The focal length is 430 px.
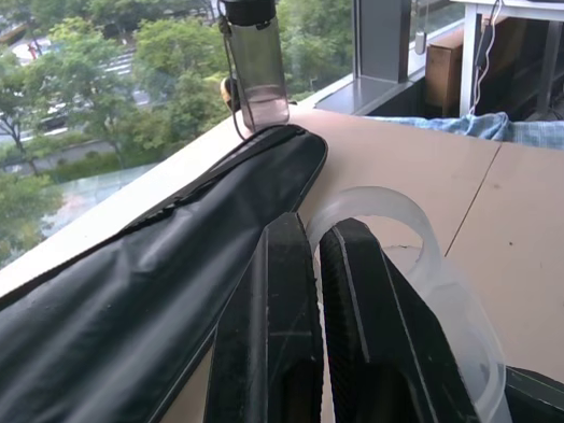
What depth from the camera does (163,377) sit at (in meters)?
0.285

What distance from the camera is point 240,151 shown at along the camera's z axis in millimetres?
501

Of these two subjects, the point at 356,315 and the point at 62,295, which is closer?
the point at 356,315

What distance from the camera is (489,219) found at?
396 mm

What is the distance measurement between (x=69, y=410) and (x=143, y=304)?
8.5 cm

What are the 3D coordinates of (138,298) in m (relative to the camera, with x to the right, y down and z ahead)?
(-0.111, 0.068, 0.327)

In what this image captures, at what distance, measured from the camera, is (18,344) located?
0.301 metres

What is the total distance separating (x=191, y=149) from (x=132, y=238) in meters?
0.248

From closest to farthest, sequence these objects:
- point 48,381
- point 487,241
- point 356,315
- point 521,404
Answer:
point 356,315 < point 521,404 < point 48,381 < point 487,241

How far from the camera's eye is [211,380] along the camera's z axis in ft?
0.204

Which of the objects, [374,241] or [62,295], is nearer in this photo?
[374,241]

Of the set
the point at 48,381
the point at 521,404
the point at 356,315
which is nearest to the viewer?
the point at 356,315

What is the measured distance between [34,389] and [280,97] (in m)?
0.406

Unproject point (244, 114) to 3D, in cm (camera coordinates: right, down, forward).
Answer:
(-5.0, -13.2, 57.9)

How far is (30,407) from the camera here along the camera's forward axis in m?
0.272

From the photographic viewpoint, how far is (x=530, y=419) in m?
0.152

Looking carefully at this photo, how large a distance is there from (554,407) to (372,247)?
12.1 cm

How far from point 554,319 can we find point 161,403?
277 millimetres

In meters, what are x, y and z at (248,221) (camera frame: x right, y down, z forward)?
(-0.029, 0.009, 0.380)

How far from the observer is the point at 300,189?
418 mm

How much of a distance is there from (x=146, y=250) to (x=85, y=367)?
0.339ft

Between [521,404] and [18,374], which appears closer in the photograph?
[521,404]

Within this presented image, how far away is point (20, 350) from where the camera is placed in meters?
0.298
